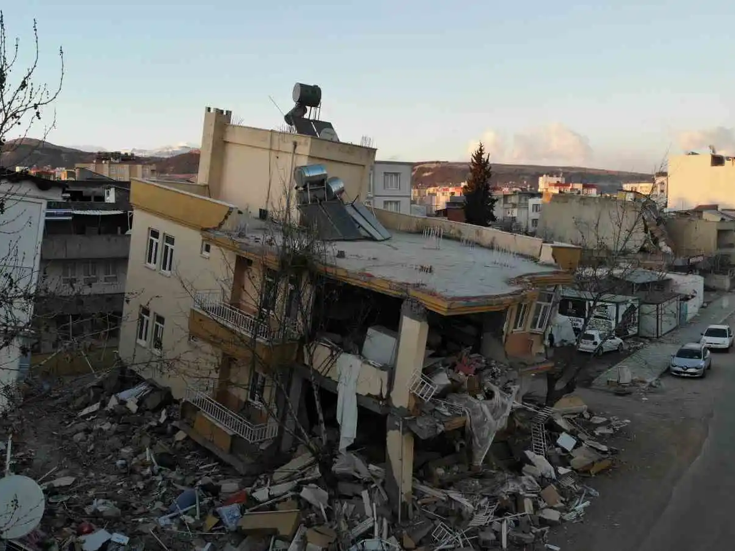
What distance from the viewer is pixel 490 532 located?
12076 millimetres

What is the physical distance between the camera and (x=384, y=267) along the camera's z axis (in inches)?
574

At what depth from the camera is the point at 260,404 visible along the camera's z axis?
1593 centimetres

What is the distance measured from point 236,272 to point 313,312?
302cm

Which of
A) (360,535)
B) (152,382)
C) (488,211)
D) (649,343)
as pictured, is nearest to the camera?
(360,535)

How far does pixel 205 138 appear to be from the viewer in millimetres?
22802

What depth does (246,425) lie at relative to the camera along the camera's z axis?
1513 centimetres

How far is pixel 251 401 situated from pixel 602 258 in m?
13.2

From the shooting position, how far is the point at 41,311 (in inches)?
606

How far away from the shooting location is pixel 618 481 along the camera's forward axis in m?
14.7

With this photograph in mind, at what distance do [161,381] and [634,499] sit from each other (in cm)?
1266

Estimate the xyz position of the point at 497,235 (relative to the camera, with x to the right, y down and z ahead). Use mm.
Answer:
(3755, -1152, 19631)

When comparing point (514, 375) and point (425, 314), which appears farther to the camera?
point (514, 375)

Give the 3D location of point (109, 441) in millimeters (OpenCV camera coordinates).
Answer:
(-6222, 4006, 16583)

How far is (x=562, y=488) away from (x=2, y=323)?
11194 millimetres

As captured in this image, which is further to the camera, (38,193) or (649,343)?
(649,343)

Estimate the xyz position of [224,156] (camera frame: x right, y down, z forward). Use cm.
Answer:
(-476, -397, 2287)

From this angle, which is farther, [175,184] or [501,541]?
[175,184]

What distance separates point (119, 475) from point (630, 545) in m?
10.5

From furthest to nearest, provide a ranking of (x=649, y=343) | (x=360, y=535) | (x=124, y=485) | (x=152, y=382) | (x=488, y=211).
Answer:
(x=488, y=211) > (x=649, y=343) > (x=152, y=382) > (x=124, y=485) > (x=360, y=535)

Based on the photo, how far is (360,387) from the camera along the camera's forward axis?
13396mm

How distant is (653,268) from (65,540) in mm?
35376

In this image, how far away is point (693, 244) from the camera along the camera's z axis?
54477 mm
